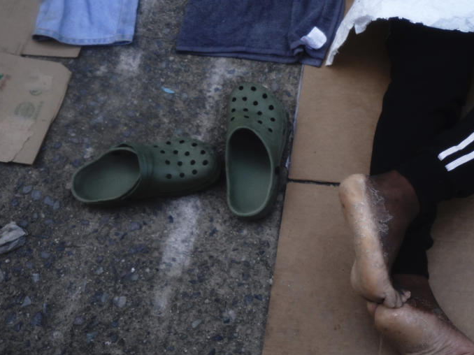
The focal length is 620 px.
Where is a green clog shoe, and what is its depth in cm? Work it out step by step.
Pixel: (147, 172)
Edges: (72, 183), (219, 161)
Size in pixels = √((219 - 72)² + (183 - 161)²) = 149 px
Real size ≈ 28.0 cm
Distance = focal length · real size / size in pixels = 620 · 28.0 / 149 = 116.5 cm
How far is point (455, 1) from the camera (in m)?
1.06
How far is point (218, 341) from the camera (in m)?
1.10
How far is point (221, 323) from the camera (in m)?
1.11
